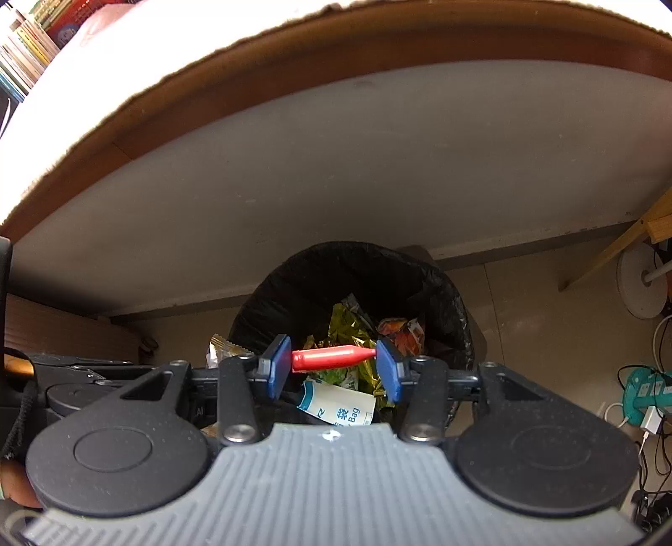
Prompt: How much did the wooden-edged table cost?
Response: Can't tell from the photo.

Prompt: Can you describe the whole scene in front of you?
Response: I'm looking down at a bin with a black liner and some wrappers in it, standing on a tiled floor by a pale wall. A curved, wooden-edged surface runs across the top of the view, with books at the upper left. Cables and a teal power strip are on the right.

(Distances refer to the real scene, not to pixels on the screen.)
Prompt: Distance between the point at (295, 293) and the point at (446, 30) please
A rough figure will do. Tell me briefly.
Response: About 0.46 meters, straight-line.

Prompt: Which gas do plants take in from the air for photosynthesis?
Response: Carbon dioxide.

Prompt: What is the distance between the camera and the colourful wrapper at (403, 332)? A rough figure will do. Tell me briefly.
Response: Estimated at 0.54 meters.

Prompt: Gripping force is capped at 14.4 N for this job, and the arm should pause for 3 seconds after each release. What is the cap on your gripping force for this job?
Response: My gripping force is capped at 14.4 N.

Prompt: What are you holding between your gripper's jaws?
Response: A red, tapered tube-like object.

